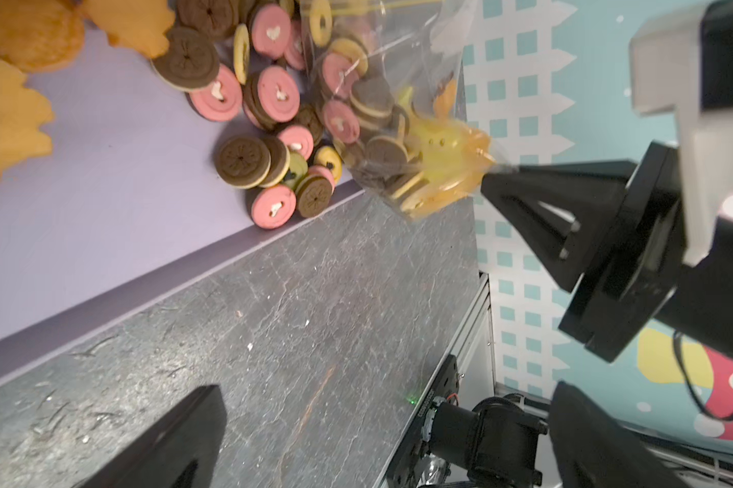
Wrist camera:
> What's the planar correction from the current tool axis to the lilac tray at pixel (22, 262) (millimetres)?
143 millimeters to the left and 10 millimeters up should do it.
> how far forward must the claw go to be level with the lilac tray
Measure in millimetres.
That'd be 51 millimeters.
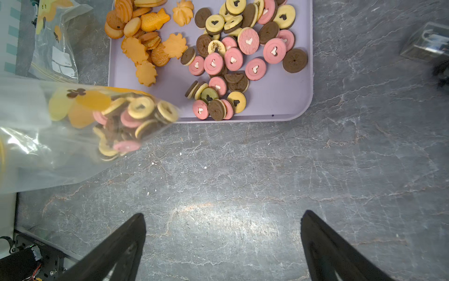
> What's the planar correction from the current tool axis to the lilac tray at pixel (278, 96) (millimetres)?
83 millimeters to the right and 33 millimeters up should do it.
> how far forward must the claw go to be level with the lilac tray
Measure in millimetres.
That'd be 170 millimeters.
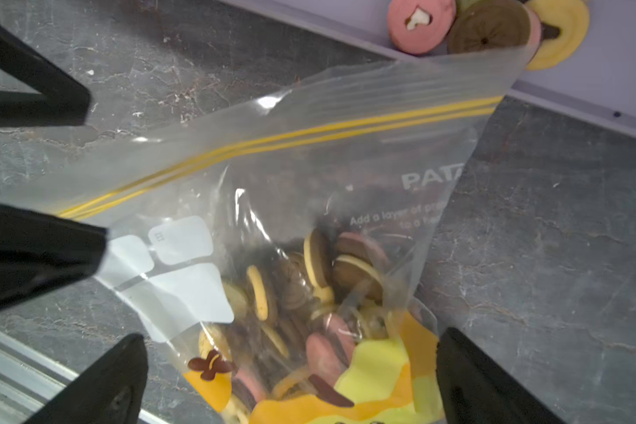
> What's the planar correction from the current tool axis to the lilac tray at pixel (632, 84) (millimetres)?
171 millimeters to the right and 66 millimeters up should do it.
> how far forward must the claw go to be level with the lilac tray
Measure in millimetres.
That'd be 91 millimeters.
